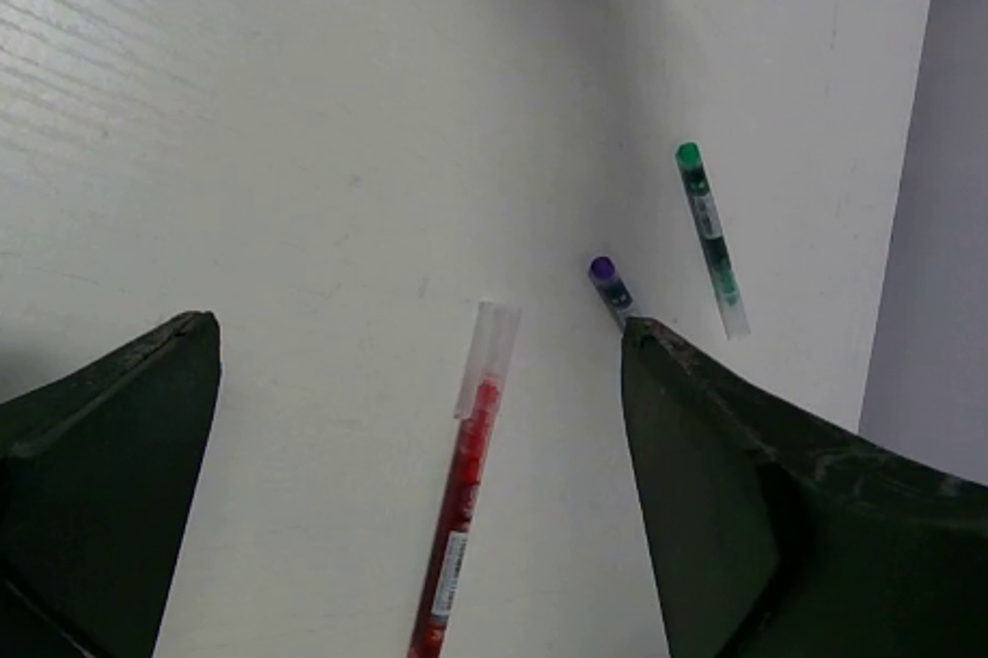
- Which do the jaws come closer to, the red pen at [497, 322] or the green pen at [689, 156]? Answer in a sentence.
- Between the green pen at [689, 156] and the red pen at [497, 322], the end-of-arm tool is nearest to the red pen.
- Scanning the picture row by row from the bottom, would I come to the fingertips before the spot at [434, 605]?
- No.
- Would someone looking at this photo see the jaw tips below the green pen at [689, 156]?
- Yes.
